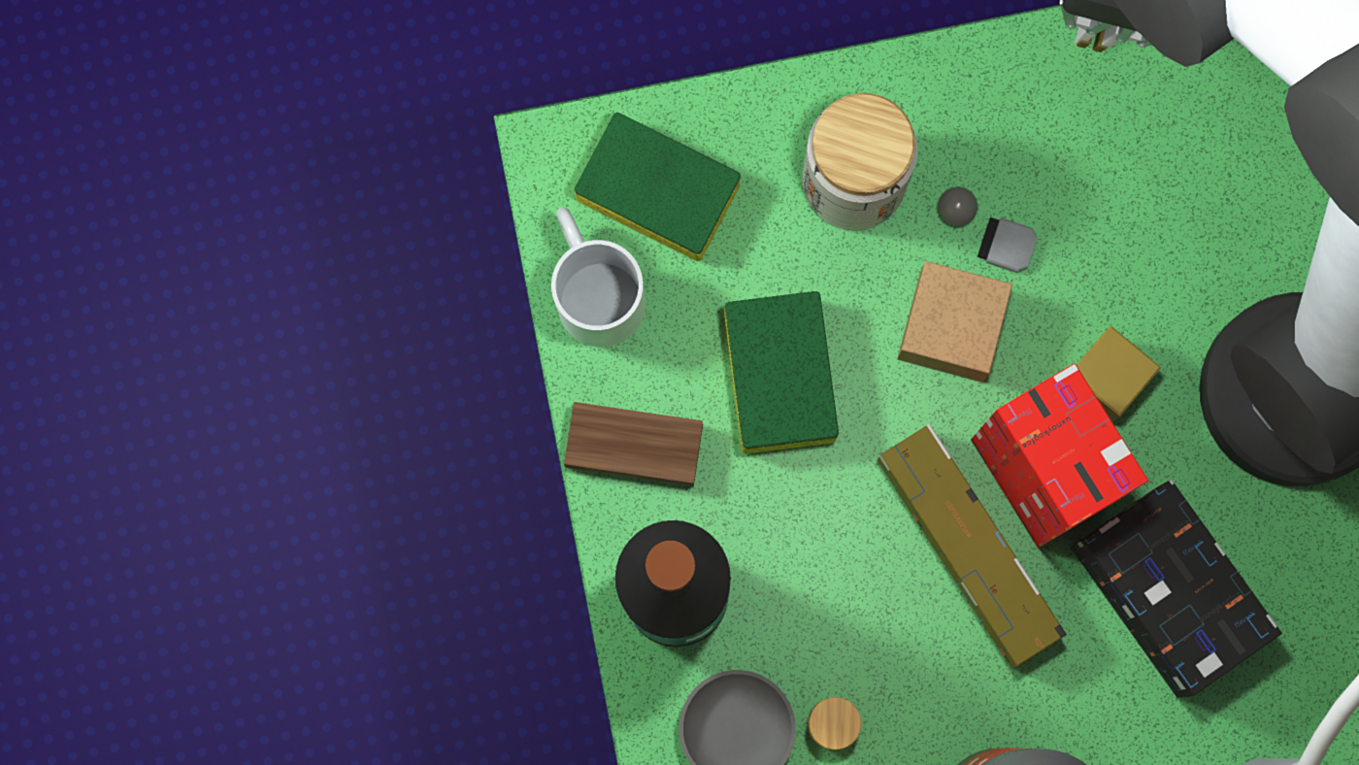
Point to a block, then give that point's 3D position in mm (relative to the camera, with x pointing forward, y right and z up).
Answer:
[1116, 371], at (1741, 315, 8)

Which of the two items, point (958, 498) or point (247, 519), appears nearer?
point (958, 498)

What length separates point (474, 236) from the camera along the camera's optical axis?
2.670m

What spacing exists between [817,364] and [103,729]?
1.172 m

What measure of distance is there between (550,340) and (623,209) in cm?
11.2

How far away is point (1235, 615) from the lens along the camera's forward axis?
5.574 ft

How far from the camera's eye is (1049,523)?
167.0 cm

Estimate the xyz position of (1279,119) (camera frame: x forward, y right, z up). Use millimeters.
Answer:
(1815, 451, 197)

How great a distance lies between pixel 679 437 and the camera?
1759mm

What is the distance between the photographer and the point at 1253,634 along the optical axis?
169.7 centimetres

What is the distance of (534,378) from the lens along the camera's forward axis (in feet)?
8.679

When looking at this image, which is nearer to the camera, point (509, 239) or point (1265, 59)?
point (1265, 59)

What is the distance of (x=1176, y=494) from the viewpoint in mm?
1712

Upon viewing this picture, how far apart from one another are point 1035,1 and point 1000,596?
1.146 metres

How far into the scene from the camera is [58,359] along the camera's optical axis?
265.5cm

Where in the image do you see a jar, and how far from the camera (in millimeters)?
(859, 161), 1692 millimeters

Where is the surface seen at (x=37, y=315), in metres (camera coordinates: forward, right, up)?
(2.662, -0.708, 0.074)

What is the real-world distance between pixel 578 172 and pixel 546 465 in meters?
0.855

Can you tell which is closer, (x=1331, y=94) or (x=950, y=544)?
(x=1331, y=94)
